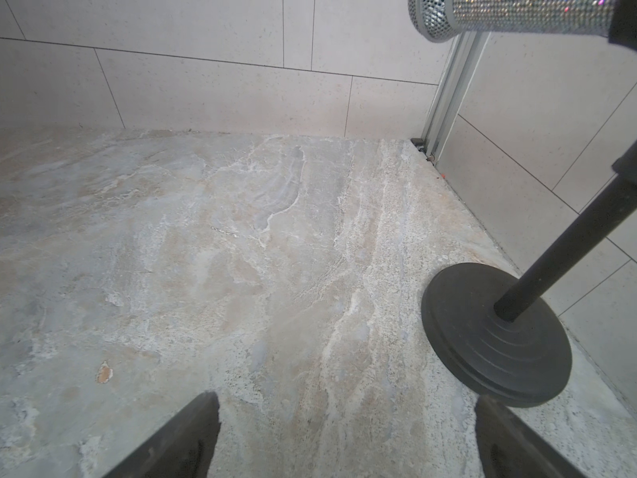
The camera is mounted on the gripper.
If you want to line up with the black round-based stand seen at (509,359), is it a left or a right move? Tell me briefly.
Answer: To reach the black round-based stand seen at (509,359), the hand has to go right.
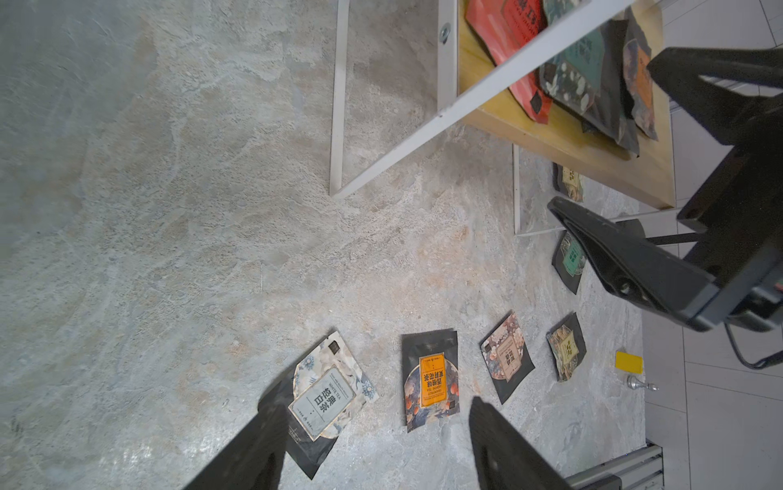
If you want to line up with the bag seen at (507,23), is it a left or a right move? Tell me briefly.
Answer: To reach the bag seen at (507,23), the hand has to go right.
